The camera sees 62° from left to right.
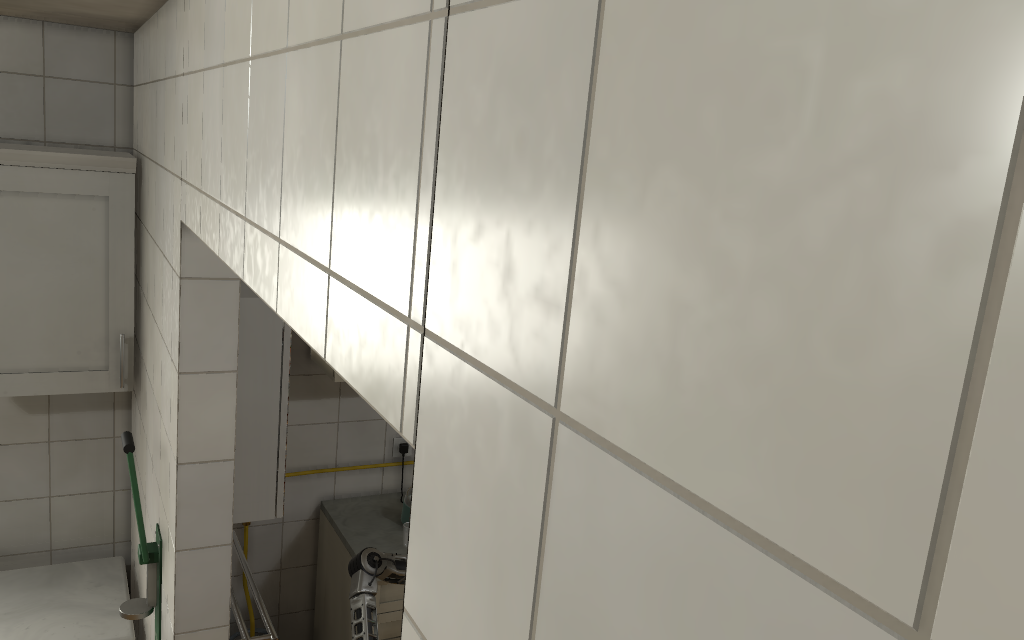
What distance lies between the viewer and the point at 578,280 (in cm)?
38.8

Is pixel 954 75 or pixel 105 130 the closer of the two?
pixel 954 75

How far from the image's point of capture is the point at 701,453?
1.031 feet

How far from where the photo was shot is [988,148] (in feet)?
0.708

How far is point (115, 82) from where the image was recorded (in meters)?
2.732

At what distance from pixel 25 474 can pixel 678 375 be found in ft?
10.170

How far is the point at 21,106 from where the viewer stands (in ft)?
8.622

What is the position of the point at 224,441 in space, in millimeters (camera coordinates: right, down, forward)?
(-621, 262, 1832)

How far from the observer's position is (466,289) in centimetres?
49.6

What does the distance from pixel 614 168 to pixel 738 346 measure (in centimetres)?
10.5

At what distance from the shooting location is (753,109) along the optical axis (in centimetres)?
28.9

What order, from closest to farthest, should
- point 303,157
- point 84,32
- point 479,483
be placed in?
point 479,483, point 303,157, point 84,32

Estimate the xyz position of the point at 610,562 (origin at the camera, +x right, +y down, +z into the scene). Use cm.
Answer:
(4.3, 10.5, 36.8)

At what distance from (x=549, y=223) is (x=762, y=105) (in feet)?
0.474

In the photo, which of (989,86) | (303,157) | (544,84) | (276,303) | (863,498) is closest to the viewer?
(989,86)

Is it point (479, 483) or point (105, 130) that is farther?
point (105, 130)

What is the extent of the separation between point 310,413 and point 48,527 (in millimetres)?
963

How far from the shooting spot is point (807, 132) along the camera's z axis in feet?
0.880

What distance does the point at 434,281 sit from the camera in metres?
0.539

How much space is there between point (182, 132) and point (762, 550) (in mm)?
1610

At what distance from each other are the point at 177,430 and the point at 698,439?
1668mm

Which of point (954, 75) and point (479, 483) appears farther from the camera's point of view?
point (479, 483)

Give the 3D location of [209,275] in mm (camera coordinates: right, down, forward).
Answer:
(-621, -91, 1742)
